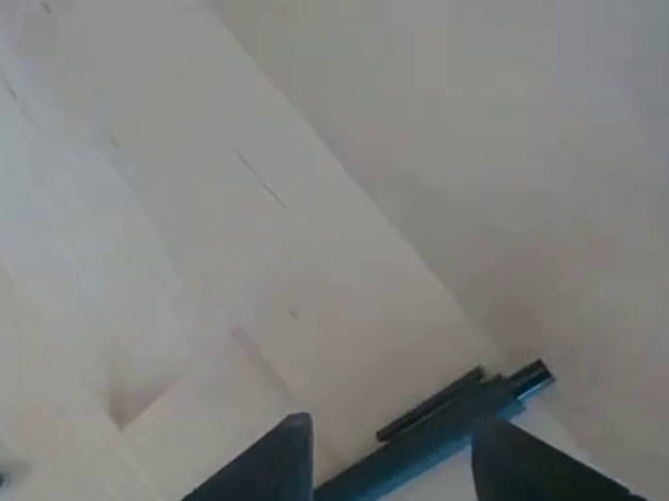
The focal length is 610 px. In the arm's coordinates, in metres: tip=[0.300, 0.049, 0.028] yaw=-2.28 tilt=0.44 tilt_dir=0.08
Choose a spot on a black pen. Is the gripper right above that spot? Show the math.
Black pen: at (431, 440)
Where the gripper would land: (440, 405)
Gap right in the image ≈ -0.001 m
Gap up in the image ≈ -0.009 m
Image right, in the arm's axes = (cos(yaw), sin(yaw)) = (cos(-2.28), sin(-2.28)) = (-0.651, -0.759)
Image up, in the arm's axes = (-sin(yaw), cos(yaw)) = (0.759, -0.651)
Move = gap right × image right + gap up × image up = -0.001 × (-0.651, -0.759) + (-0.009) × (0.759, -0.651) = (-0.006, 0.007) m
Target = tip + move = (0.300, 0.049) + (-0.006, 0.007) = (0.294, 0.056) m
Distance to move = √((-0.006)² + 0.007²) = 0.009 m
Lined up (within 0.02 m)? 0.009 < 0.02, so yes
